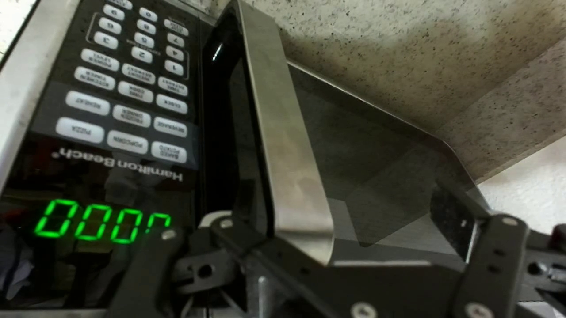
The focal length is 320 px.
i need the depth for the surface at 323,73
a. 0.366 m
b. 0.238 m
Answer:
a
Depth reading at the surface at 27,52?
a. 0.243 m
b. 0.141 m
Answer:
b
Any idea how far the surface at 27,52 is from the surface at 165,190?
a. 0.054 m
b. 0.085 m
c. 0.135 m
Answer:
b
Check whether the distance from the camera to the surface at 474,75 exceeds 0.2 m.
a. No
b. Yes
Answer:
b
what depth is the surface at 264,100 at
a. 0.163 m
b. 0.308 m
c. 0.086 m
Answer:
a
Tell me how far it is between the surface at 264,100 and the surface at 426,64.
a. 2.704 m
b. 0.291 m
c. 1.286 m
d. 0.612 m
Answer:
b
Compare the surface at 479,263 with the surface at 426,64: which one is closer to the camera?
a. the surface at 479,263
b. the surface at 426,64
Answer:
a
